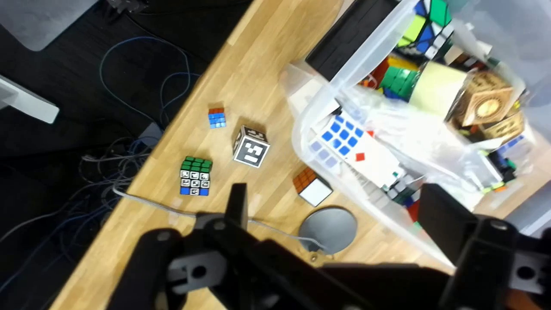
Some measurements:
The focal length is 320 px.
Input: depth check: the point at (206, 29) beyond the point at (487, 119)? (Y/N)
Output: Y
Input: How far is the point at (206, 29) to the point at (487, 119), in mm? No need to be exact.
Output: It's about 1016 millimeters.
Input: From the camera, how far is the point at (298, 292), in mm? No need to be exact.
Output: The point at (298, 292) sits about 77 millimeters away.
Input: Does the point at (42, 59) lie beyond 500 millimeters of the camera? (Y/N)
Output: Y
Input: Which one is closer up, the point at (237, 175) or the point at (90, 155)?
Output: The point at (237, 175) is nearer the lens.
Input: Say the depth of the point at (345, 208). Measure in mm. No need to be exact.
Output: Roughly 774 millimeters from the viewpoint.
